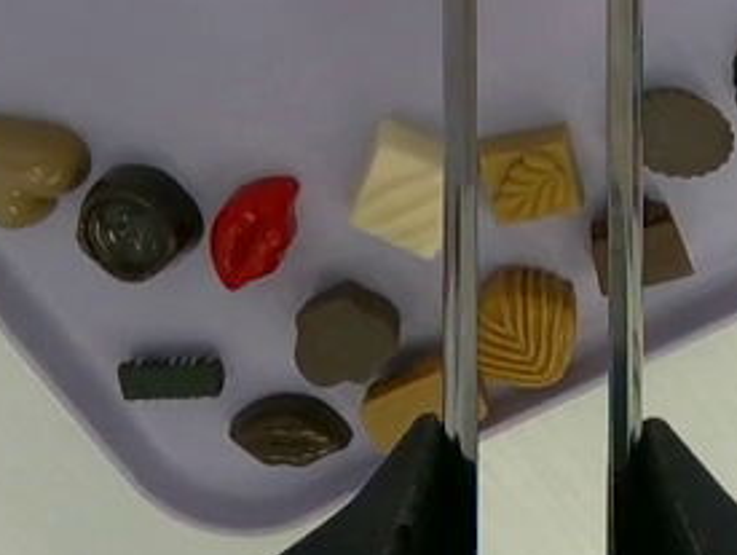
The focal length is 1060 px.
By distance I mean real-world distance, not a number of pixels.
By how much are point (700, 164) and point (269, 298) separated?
0.387 ft

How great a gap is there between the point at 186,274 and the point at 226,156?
3.5 centimetres

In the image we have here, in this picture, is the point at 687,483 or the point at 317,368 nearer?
the point at 687,483

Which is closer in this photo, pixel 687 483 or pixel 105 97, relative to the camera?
pixel 687 483

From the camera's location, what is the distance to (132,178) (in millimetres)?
272

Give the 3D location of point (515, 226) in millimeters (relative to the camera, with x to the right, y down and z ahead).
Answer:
(37, -13, 266)

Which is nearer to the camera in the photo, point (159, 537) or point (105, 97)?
point (105, 97)

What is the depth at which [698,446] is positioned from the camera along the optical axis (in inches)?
11.32

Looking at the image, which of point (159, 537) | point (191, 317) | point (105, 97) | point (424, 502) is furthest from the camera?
point (159, 537)

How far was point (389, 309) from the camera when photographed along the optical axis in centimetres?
27.7

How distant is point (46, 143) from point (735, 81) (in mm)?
167

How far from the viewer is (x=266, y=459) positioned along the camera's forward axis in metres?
0.296

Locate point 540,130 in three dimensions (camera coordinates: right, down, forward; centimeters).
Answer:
(4.2, -3.6, 25.5)

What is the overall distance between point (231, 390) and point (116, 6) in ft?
0.339

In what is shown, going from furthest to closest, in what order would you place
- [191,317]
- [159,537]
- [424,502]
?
1. [159,537]
2. [191,317]
3. [424,502]

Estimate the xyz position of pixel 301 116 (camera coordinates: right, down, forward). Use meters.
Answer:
(-0.015, -0.039, 0.266)

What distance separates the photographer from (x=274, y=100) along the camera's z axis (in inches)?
10.48

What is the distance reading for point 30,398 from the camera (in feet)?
1.030

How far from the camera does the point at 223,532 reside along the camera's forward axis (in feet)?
1.009

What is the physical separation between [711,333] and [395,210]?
3.40 inches

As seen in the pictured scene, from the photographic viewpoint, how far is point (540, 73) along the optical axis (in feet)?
0.827

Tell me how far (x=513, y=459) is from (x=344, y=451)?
0.048 m

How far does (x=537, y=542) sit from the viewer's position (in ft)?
1.013
